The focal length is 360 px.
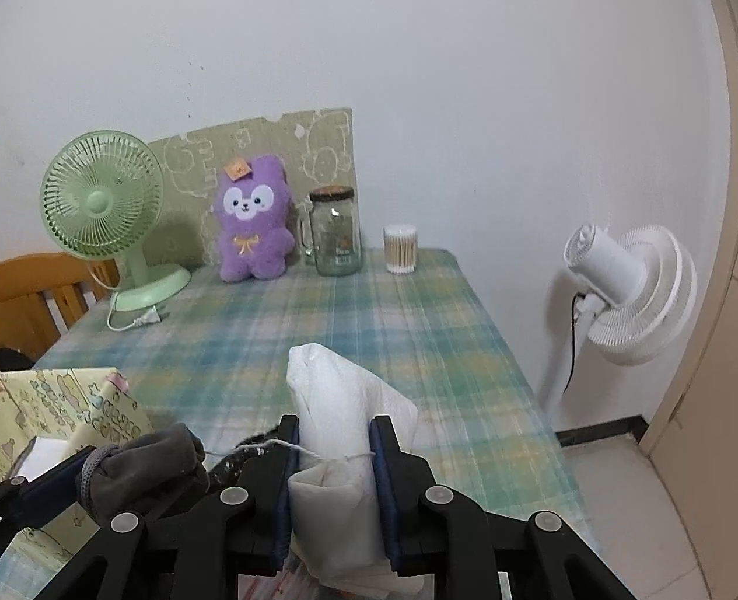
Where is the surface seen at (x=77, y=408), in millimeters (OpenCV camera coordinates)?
(-261, 91, 233)

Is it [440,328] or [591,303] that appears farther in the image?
[591,303]

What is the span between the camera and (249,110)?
1.863 ft

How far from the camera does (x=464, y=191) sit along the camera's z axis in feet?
2.164

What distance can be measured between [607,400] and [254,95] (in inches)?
50.15

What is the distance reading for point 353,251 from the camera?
1.939 ft

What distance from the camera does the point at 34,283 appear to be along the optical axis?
0.633 meters

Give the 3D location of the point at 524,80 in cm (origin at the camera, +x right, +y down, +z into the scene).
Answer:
(30.9, -42.9, 55.6)

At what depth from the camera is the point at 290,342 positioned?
16.93 inches

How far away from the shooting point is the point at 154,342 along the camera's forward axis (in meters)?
0.440

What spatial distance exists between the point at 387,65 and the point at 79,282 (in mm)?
839

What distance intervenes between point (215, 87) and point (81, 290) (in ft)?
1.916

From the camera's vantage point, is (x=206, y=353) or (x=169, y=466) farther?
(x=206, y=353)

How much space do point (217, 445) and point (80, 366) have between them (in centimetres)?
30.7

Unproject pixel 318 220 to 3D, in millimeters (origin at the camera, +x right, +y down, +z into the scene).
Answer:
(-78, -127, 564)

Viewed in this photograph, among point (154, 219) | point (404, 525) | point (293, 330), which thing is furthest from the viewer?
point (154, 219)

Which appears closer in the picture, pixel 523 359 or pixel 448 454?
pixel 448 454

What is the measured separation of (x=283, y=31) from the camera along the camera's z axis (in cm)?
50.1

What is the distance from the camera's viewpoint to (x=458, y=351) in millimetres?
399

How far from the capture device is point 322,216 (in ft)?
1.831

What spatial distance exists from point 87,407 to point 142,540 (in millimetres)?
272

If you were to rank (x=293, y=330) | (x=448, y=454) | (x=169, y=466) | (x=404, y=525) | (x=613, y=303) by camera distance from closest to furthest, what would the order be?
(x=404, y=525), (x=169, y=466), (x=448, y=454), (x=293, y=330), (x=613, y=303)

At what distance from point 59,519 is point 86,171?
0.492 m
